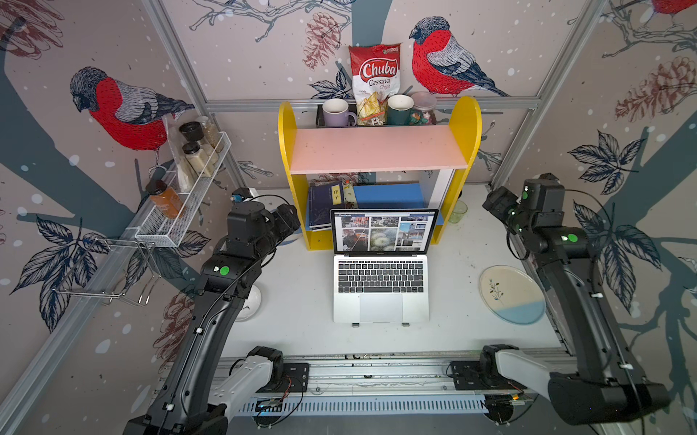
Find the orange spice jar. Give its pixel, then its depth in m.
(163, 197), 0.663 m
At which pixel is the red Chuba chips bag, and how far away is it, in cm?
(375, 68), 79.4 cm
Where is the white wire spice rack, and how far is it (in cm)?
(162, 224), 71.1 cm
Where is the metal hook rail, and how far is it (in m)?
(110, 270), 0.568 m
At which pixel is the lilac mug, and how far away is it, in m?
(336, 113), 0.824 m
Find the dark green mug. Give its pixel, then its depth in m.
(399, 109), 0.809 m
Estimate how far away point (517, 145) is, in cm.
107.7
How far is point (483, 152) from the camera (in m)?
1.175
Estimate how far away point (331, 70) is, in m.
0.897
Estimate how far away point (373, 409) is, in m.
0.705
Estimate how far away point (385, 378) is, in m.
0.756
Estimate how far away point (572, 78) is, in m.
0.837
